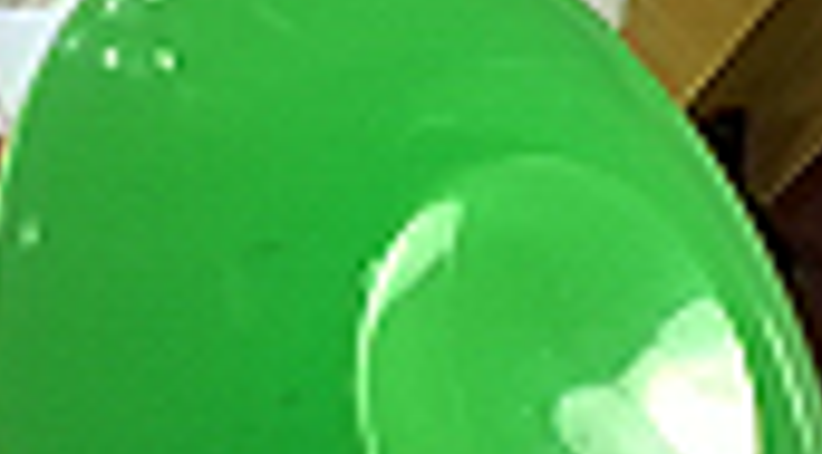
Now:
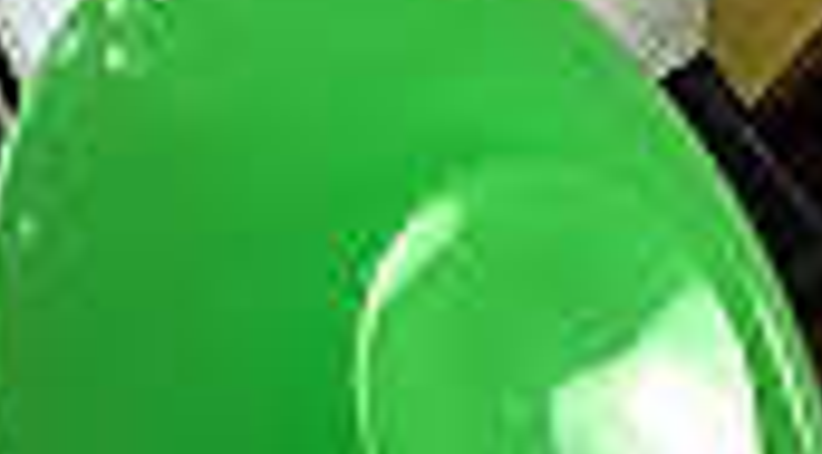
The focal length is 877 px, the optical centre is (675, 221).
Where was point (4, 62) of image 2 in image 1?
out of view
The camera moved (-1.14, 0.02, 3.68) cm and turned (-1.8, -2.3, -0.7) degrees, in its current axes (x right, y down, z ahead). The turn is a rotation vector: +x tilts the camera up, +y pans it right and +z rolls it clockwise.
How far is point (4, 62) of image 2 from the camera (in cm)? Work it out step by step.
Same point in image 1: out of view, so can't triangulate
Depth ≈ 72.3 cm
